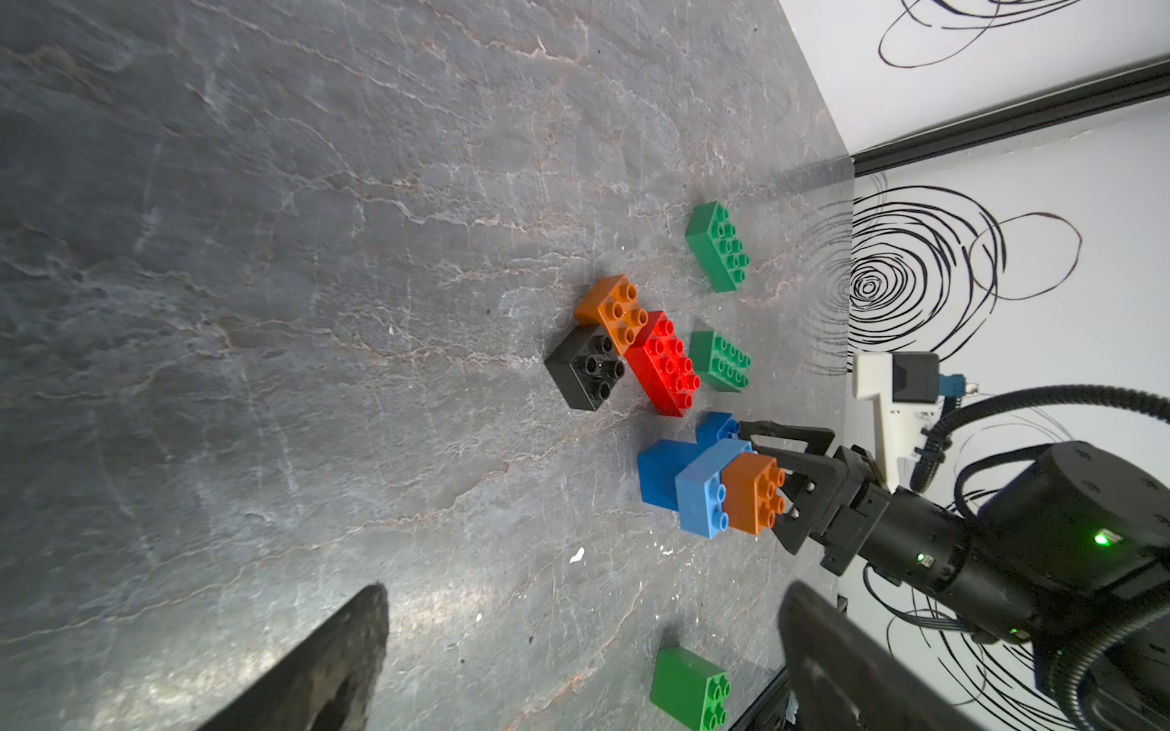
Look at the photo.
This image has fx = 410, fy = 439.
- For my lab report, what is the width of the orange square @ <753, 478>? [centimeters]
- 2.7 cm
